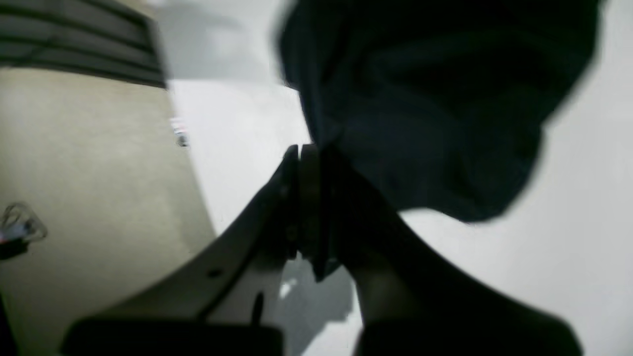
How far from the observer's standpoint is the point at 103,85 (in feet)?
3.42

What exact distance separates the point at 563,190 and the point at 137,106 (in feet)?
4.16

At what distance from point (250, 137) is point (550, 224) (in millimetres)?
390

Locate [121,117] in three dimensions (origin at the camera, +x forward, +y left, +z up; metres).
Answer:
(1.065, 0.772, 0.241)

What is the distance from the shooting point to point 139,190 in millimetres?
1136

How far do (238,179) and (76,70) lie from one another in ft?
0.62

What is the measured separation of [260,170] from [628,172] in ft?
1.45

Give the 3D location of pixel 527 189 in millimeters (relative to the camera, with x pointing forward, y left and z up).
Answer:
(323, -252, -13)

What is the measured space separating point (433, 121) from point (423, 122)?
0.01 meters

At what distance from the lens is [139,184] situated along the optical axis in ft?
3.71

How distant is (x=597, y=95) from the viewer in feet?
0.97

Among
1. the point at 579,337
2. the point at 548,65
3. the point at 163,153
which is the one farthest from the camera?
the point at 163,153

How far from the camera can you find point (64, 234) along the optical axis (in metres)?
1.22

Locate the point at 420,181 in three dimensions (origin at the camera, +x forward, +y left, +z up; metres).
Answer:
(0.305, -0.116, -0.004)

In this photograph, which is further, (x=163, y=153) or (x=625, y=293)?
(x=163, y=153)

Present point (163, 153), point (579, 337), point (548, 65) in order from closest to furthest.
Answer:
1. point (548, 65)
2. point (579, 337)
3. point (163, 153)

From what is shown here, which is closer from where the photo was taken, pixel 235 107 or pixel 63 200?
pixel 235 107

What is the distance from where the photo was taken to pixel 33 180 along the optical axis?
3.829 feet

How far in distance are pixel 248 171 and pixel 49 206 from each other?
55.07 inches

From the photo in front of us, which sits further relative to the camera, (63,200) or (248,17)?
(63,200)

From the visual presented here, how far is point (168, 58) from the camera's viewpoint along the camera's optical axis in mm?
313

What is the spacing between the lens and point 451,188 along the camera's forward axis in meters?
0.30

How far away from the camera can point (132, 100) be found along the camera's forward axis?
1.04 m
